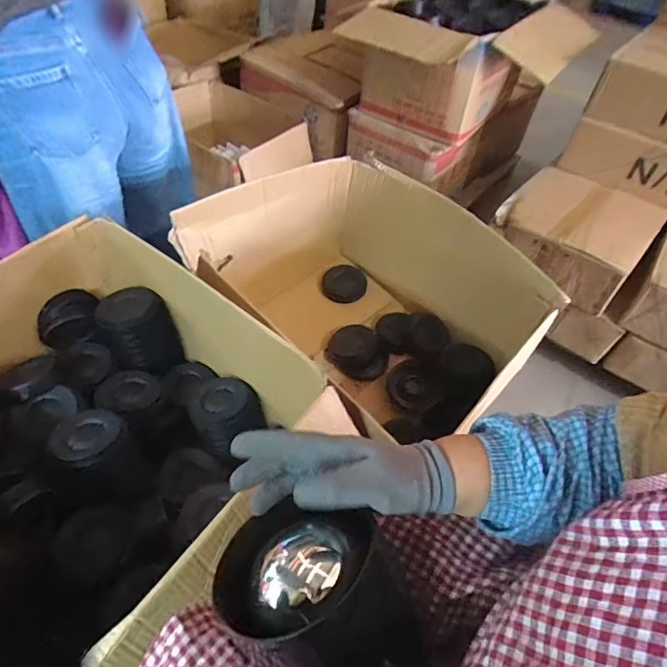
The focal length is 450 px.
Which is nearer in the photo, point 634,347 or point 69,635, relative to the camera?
point 69,635

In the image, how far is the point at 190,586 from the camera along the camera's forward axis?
50.4 centimetres

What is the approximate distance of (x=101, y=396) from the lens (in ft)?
2.758

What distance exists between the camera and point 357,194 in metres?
1.093

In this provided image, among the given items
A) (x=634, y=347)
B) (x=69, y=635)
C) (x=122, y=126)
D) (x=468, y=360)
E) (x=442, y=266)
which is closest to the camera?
(x=69, y=635)

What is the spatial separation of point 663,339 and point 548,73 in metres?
1.121

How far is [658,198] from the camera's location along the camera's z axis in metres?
1.649

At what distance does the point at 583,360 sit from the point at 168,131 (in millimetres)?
1482

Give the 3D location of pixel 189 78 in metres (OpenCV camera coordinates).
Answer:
(-0.684, -1.211, 2.124)

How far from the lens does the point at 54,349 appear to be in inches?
35.96

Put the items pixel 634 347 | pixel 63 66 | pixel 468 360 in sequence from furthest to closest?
pixel 634 347, pixel 468 360, pixel 63 66

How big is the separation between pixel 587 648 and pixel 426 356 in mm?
923

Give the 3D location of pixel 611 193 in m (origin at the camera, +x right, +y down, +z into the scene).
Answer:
(1.072, -0.540, 1.726)

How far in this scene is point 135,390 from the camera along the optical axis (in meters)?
0.869

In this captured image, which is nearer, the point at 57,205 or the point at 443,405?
the point at 57,205

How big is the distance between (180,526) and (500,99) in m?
2.170

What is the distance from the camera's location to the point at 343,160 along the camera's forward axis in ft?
3.281

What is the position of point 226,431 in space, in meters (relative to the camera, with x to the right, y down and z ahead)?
(-0.202, 0.185, 0.845)

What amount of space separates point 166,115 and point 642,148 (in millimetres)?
1609

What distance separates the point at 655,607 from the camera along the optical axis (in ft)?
0.697

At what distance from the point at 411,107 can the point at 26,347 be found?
5.011 ft

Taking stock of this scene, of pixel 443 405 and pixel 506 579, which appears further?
pixel 443 405

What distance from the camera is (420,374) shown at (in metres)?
1.102
